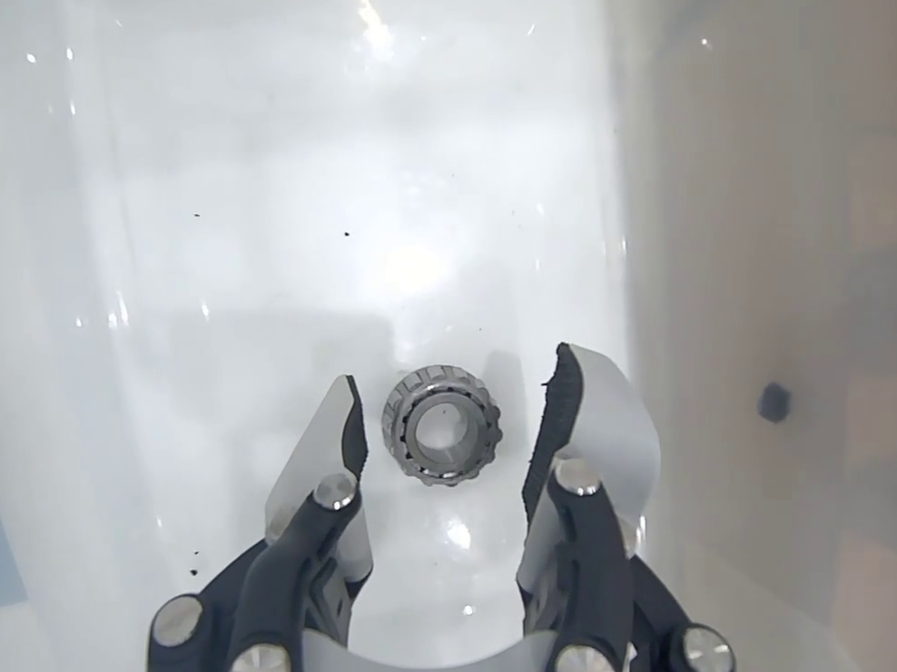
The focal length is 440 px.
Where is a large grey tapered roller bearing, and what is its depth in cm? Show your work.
Pixel: (439, 419)
Opposite edges: (399, 382), (483, 466)
Size in pixels = sqrt((483 - 399)^2 + (466 - 382)^2) = 119 px
Physical size ≈ 3.9 cm
Depth = focal length * physical size / size in pixels = 440 * 3.9 / 119 = 14.4 cm
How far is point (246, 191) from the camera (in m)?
0.131
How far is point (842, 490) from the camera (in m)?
0.090
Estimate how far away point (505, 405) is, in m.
0.150
